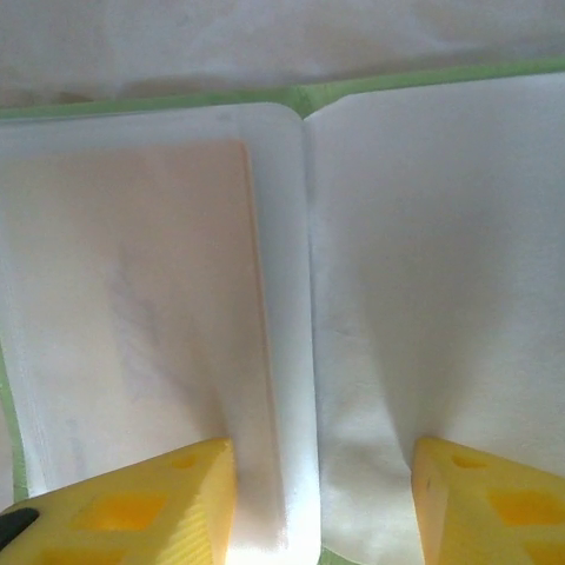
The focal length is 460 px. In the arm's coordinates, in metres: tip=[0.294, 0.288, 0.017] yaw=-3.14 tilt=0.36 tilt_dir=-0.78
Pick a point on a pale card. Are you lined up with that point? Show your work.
Pale card: at (134, 271)
Going straight down, the gripper lands at: (334, 443)
Gap right in the image ≈ -0.045 m
Gap up in the image ≈ 0.037 m
Image right, in the arm's axes = (cos(yaw), sin(yaw)) = (cos(-3.14), sin(-3.14)) = (-1.000, -0.002)
Image up, in the arm's axes = (-sin(yaw), cos(yaw)) = (0.002, -1.000)
Move = gap right * image right + gap up * image up = -0.045 * (-1.000, -0.002) + 0.037 * (0.002, -1.000) = (0.045, -0.037) m
Goal = tip + move = (0.294, 0.288) + (0.045, -0.037) = (0.339, 0.251) m
Length of the move = sqrt(0.045^2 + (-0.037)^2) = 0.058 m
Lined up (within 0.02 m)? 0.058 >= 0.02, so no
